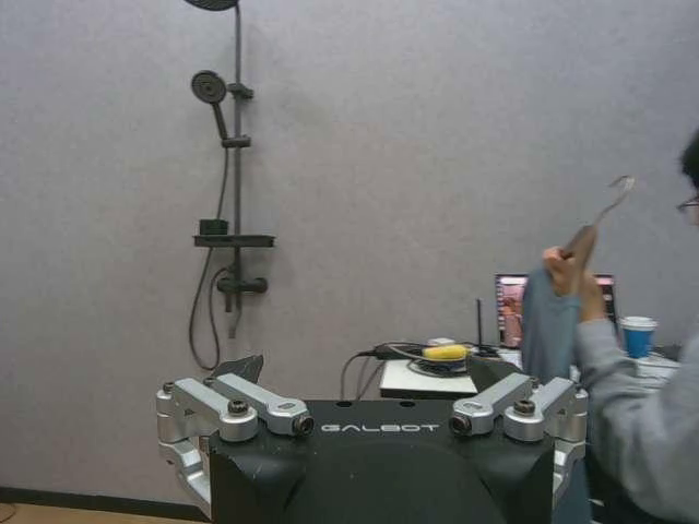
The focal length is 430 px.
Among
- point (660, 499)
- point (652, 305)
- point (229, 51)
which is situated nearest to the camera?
point (660, 499)

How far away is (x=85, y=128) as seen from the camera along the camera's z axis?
1721 millimetres

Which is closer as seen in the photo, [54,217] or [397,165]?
[397,165]

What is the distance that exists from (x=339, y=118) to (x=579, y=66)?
0.827 metres

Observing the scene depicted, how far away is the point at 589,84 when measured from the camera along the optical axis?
141.9cm

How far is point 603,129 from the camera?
55.77 inches

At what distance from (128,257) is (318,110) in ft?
3.107

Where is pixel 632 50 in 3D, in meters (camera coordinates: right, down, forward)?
(0.937, -0.705, 1.395)

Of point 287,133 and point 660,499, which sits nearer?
point 660,499

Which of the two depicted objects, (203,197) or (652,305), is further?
(203,197)

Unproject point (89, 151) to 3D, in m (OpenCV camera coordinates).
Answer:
(-1.047, -0.465, 1.720)

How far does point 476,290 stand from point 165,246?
1.192 m

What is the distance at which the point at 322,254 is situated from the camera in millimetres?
1580

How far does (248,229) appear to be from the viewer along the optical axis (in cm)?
162.3

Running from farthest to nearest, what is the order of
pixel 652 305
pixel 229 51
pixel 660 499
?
pixel 229 51, pixel 652 305, pixel 660 499

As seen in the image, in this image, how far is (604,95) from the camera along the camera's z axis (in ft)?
4.634

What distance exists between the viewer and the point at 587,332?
686mm

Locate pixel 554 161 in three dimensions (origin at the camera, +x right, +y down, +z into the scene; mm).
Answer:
(703, -354, 1444)

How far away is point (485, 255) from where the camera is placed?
4.889ft

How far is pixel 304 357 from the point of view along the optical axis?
160.2 cm

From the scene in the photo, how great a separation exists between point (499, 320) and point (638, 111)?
2.764 ft

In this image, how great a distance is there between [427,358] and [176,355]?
3.366ft

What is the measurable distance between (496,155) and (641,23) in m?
0.610
